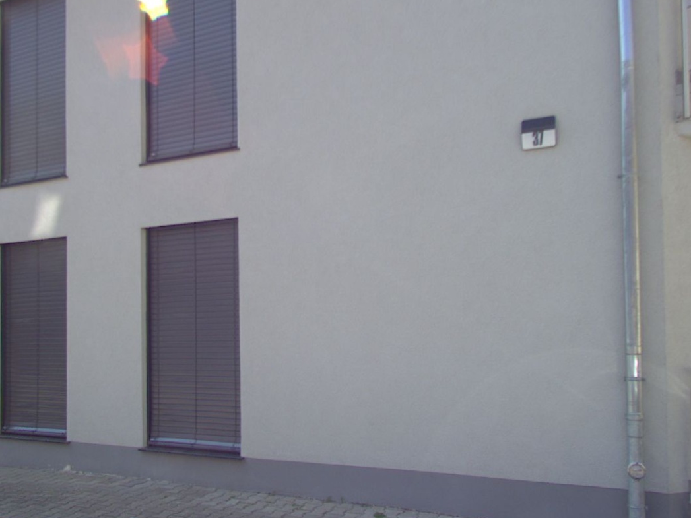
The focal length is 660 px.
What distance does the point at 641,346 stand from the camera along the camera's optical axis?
15.7 feet

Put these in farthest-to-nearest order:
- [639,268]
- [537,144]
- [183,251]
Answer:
[183,251]
[537,144]
[639,268]

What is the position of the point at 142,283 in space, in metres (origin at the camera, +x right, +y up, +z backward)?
(-2.10, -0.25, -6.62)

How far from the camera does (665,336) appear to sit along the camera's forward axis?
4.83 meters

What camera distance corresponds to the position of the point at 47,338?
7.27 m

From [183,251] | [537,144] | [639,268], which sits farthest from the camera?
[183,251]

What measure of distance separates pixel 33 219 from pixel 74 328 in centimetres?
137

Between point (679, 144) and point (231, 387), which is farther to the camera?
point (231, 387)

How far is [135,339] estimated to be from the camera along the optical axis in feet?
21.6

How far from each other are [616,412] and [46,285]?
19.4 ft

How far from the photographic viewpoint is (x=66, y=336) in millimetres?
6908

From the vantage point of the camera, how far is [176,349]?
648cm

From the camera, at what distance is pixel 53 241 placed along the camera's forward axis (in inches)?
285

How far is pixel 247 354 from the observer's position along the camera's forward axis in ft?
19.8

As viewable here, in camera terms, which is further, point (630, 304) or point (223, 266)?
point (223, 266)

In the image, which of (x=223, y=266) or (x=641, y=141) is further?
(x=223, y=266)

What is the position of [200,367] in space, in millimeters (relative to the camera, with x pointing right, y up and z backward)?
(-1444, -1043, -6348)

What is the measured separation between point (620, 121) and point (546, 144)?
1.69 feet

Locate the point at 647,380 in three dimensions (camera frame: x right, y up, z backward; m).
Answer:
(2.08, -0.83, -4.76)

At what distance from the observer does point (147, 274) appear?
6.66 metres

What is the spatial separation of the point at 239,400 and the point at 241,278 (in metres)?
1.13

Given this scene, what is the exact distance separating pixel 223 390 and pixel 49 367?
2.38m

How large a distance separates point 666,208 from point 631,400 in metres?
1.34
